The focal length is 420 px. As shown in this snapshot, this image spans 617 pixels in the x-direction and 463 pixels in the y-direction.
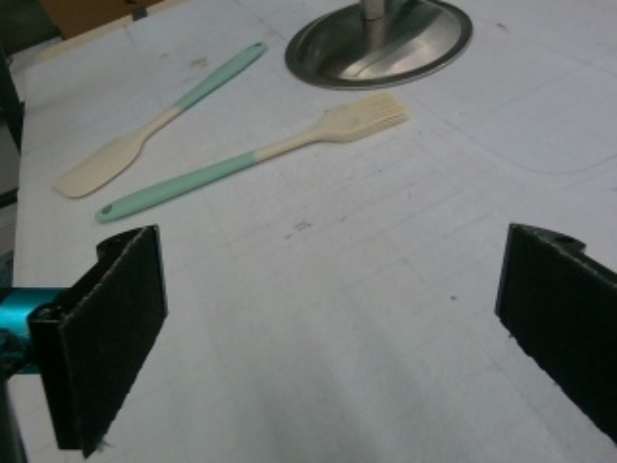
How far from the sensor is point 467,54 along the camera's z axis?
0.303 meters

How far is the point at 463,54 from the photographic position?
30.3cm

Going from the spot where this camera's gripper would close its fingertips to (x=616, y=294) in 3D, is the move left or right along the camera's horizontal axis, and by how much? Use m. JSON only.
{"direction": "right", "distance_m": 0.046}

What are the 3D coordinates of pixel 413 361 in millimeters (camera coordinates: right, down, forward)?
(41, 51, 166)

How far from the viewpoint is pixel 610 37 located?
0.285 metres

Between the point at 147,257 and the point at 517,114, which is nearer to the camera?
the point at 147,257

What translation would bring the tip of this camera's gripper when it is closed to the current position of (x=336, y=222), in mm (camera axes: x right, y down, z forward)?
(11, -13, 108)

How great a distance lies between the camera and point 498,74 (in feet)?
0.920

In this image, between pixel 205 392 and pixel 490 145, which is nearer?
pixel 205 392

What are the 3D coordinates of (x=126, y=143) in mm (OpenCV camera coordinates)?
(-138, -66, 309)

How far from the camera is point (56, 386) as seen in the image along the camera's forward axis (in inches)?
2.45

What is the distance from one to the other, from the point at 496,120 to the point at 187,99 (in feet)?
0.745

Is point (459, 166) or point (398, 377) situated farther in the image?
point (459, 166)

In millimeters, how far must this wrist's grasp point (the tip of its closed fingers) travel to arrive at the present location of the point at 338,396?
75

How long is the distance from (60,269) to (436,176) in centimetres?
21.9

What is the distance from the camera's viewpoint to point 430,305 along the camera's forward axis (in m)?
0.180

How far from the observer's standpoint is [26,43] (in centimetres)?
226.2

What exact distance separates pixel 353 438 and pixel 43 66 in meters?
0.507

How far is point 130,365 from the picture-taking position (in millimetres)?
79

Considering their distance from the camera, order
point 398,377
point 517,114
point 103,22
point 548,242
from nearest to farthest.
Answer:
point 548,242
point 398,377
point 517,114
point 103,22

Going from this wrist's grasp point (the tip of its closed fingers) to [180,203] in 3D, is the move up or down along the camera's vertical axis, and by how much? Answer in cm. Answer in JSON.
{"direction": "up", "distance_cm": 2.6}

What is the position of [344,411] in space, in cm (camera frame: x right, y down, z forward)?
(1.3, 6.8, 15.8)

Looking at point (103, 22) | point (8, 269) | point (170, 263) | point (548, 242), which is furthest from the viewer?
point (103, 22)

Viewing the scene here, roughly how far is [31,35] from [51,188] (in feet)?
8.644

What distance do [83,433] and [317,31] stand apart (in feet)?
1.189

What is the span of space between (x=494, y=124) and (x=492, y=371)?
15.1 cm

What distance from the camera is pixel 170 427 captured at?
0.541 feet
